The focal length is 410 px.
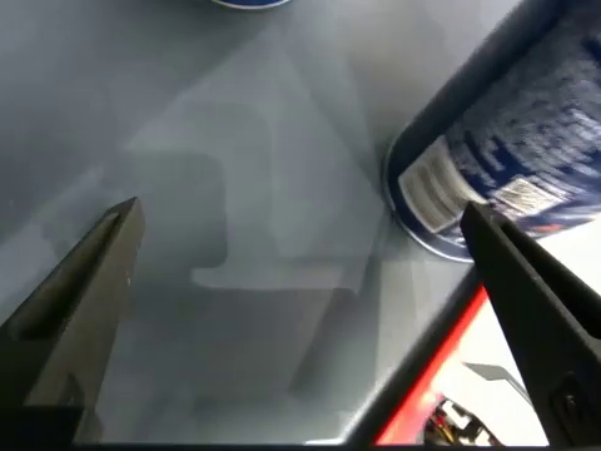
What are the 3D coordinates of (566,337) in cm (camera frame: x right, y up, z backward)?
(5.3, -2.2, -8.5)

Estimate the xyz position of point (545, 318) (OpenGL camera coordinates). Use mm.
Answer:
(53, -20, -91)

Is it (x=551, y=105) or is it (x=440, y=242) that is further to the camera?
(x=440, y=242)

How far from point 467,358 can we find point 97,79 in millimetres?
194

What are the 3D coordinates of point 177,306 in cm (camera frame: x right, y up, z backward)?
(-4.7, -3.0, -15.0)

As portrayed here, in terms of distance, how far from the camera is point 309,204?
17.0 cm

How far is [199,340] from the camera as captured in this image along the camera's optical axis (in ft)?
0.484

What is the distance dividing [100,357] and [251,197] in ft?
0.294

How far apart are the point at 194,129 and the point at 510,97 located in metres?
0.119

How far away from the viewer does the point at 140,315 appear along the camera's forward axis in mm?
147

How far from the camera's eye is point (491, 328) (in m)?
0.169

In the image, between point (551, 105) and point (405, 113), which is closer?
point (551, 105)

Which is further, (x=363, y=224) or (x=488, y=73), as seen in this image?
(x=363, y=224)

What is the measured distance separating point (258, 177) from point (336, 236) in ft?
0.133

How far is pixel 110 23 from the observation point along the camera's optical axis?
183mm

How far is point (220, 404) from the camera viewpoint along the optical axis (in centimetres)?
14.2

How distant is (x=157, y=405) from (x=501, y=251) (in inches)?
4.74

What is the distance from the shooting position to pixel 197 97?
0.178 meters

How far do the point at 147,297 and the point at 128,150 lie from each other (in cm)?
6.2

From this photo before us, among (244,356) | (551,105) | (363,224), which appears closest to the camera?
(551,105)

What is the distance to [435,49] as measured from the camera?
201 millimetres

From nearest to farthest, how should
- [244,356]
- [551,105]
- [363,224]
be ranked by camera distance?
[551,105] → [244,356] → [363,224]

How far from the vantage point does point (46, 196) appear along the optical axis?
0.509ft
